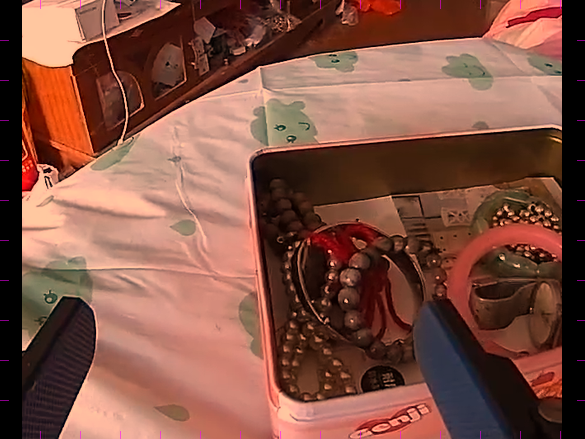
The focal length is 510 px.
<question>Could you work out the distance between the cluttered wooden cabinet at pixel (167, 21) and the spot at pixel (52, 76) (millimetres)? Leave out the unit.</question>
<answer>338</answer>
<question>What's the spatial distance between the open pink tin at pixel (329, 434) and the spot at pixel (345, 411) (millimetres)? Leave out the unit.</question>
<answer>16</answer>
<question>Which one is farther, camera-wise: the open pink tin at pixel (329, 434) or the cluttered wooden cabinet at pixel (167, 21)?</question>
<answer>cluttered wooden cabinet</answer>
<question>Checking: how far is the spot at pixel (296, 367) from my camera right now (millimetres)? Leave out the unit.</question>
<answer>211</answer>
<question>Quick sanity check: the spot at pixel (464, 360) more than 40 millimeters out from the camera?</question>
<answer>Yes.</answer>
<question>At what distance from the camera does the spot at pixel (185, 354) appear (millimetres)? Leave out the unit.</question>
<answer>217</answer>
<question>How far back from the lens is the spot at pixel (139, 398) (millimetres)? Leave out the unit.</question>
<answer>193</answer>
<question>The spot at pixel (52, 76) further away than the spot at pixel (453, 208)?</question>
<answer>Yes.</answer>
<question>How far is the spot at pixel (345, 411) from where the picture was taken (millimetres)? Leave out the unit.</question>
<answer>161</answer>
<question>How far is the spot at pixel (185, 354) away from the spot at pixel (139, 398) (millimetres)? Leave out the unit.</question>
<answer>32</answer>
